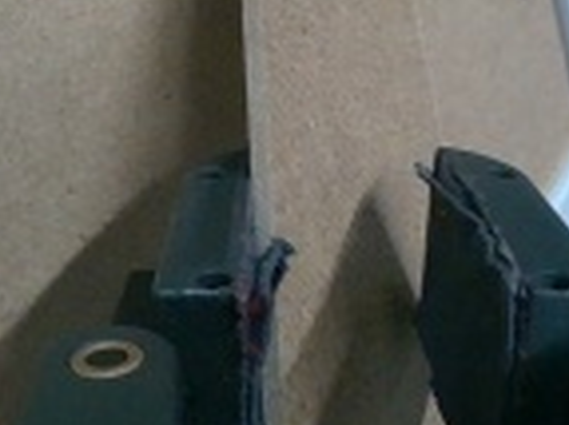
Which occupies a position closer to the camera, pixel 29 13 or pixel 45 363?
pixel 45 363

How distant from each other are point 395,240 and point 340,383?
29 millimetres

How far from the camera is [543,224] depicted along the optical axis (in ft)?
0.284

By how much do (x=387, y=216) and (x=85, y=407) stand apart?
0.206 ft

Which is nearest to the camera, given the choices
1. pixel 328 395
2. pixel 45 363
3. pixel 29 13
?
pixel 45 363

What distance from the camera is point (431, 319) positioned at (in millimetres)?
99

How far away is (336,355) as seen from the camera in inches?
3.78

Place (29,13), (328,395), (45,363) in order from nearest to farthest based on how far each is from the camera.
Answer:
1. (45,363)
2. (328,395)
3. (29,13)

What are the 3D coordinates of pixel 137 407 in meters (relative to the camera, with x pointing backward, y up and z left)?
(-0.064, -0.014, 0.011)

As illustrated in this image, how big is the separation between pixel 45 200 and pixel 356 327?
0.051 metres

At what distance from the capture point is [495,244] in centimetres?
8.4

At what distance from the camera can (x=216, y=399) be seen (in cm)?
7.7

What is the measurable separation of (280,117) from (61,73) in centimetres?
4.1

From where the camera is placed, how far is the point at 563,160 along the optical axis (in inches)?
9.43

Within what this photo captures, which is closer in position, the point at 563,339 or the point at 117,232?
the point at 563,339

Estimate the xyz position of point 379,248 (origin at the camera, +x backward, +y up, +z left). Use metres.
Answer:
(-0.113, -0.005, -0.012)

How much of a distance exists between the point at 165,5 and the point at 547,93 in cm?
13.0

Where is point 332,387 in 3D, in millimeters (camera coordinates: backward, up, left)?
(-94, -19, -5)

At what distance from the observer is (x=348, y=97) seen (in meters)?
0.123

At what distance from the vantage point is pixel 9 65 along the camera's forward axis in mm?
121

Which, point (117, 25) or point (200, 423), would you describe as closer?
point (200, 423)

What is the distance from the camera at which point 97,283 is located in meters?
0.131

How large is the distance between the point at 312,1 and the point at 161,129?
0.032 m
